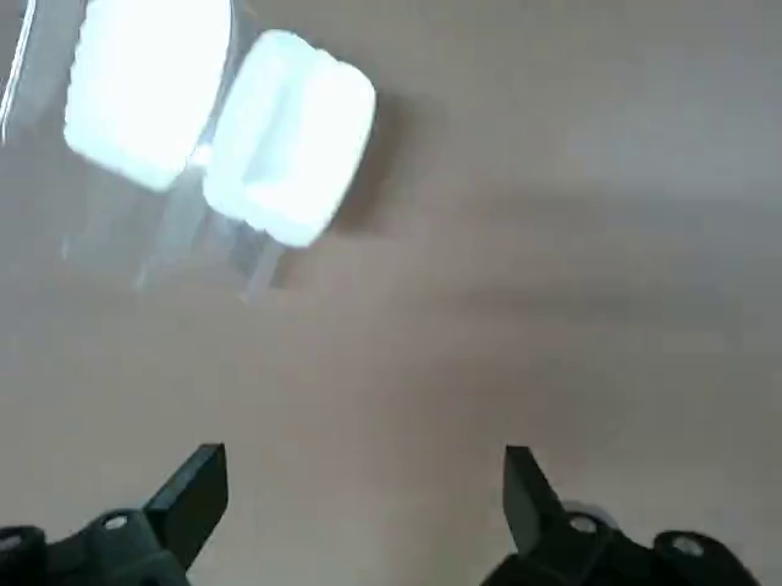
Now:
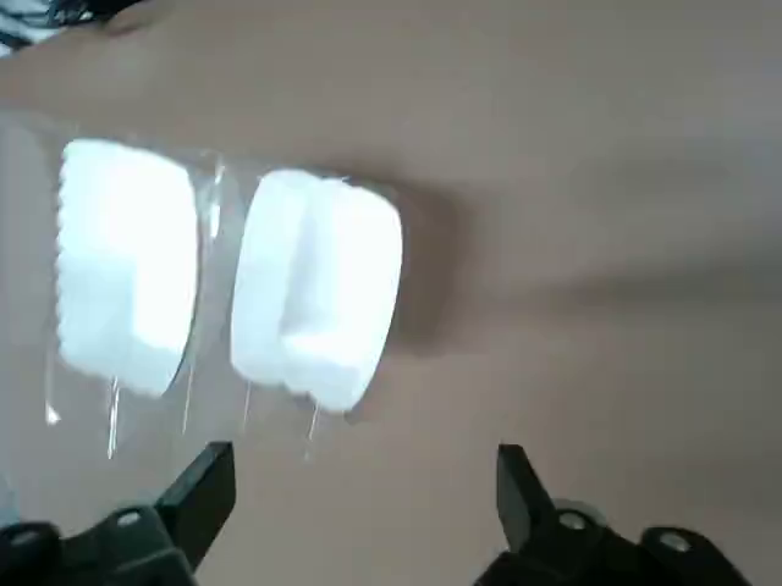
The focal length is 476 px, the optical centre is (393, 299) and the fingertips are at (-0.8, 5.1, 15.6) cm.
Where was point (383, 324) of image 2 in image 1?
[338, 188]
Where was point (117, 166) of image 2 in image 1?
out of view
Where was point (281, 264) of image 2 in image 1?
[261, 116]
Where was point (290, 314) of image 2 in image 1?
[255, 164]
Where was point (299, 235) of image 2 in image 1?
[280, 95]
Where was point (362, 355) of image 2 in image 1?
[313, 213]
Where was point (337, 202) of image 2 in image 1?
[322, 72]
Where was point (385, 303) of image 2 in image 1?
[345, 168]
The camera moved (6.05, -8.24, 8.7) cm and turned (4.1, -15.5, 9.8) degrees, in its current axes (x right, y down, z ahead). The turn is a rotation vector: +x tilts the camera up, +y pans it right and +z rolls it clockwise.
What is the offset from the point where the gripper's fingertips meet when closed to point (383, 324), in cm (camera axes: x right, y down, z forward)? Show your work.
In image 1: (338, 188)
Lens distortion: small
Corrected for the turn = (338, 188) rotated by (-4.1, 15.5, -9.8) degrees = (452, 223)
Parallax in y = 223 − 324 = -101 px
Pixels from centre = 223 − 299 = -76 px
Depth = (focal length × move down − pixels from centre × move ahead) / parallax = (476 × (-8.24) − (-76) × 8.7) / (-101) = (-3922.24 − (-661.2)) / (-101) = -3261.04 / (-101) = 32.3 cm
Right of the camera = (x − centre x) × depth / focal length = (383 − 393) × 32.3 / 476 = -0.7 cm
Down from the camera = (y − centre y) × depth / focal length = (324 − 299) × 32.3 / 476 = 1.7 cm
Offset = (right, down, depth) − fingertips = (-0.7, 1.7, 32.3) − (-0.8, 5.1, 15.6) = (0.1, -3.4, 16.7) cm
Between the fingers? no
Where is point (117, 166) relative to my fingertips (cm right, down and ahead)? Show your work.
In image 1: out of view, so can't triangulate
Estimated depth ≈ 26.2 cm
Right of the camera = (x − centre x) × depth / focal length = (117 − 393) × 26.2 / 476 = -15.2 cm
Down from the camera = (y − centre y) × depth / focal length = (166 − 299) × 26.2 / 476 = -7.3 cm
Offset = (right, down, depth) − fingertips = (-15.2, -7.3, 26.2) − (-0.8, 5.1, 15.6) = (-14.4, -12.4, 10.6) cm
Between the fingers? no
